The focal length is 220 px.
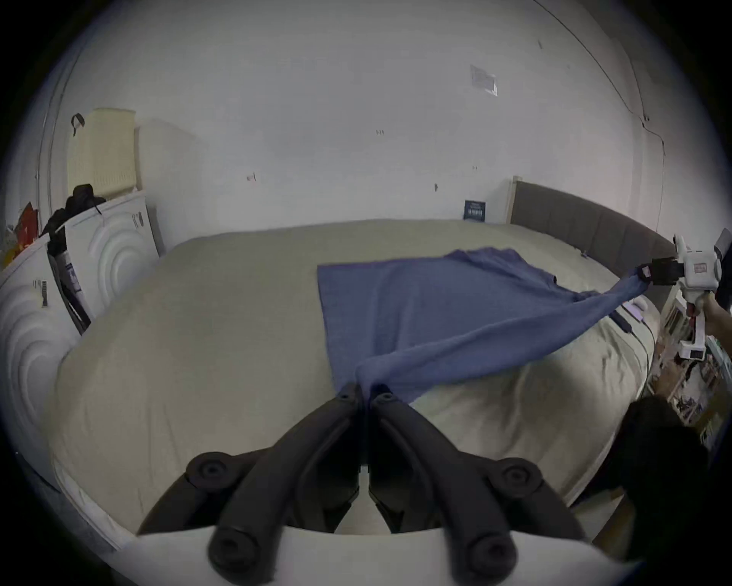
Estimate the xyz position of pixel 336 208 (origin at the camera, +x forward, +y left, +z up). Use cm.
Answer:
(102.5, 15.1, 42.9)

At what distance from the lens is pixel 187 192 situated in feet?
2.534

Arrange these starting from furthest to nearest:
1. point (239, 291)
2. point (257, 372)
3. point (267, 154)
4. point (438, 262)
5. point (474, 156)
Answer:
point (474, 156) → point (267, 154) → point (438, 262) → point (239, 291) → point (257, 372)

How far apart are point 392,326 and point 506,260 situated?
42.9 centimetres

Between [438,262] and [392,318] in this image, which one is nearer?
[392,318]

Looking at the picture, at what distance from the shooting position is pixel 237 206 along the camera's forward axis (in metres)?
0.895

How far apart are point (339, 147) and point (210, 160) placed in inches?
25.37

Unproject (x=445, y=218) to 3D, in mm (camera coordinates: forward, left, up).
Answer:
(1188, -470, 451)

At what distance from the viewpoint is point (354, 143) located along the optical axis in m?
0.877

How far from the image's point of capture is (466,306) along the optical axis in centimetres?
37.1

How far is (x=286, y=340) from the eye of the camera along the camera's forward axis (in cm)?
30.9

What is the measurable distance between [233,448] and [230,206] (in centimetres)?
107.9

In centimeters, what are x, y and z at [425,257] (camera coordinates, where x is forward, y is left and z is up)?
(55.9, -15.7, 9.7)

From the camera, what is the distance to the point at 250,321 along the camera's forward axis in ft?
1.121

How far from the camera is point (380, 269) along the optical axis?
0.504 meters

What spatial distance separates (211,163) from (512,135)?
178.3 centimetres

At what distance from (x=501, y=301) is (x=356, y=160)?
0.917m

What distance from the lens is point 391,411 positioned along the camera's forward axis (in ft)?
0.262

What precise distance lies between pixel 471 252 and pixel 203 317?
674 mm

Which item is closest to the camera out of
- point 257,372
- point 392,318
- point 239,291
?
point 257,372

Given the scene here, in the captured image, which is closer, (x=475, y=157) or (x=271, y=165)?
(x=271, y=165)

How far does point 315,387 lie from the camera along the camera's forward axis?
24.2 cm

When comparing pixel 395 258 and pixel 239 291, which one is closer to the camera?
pixel 239 291
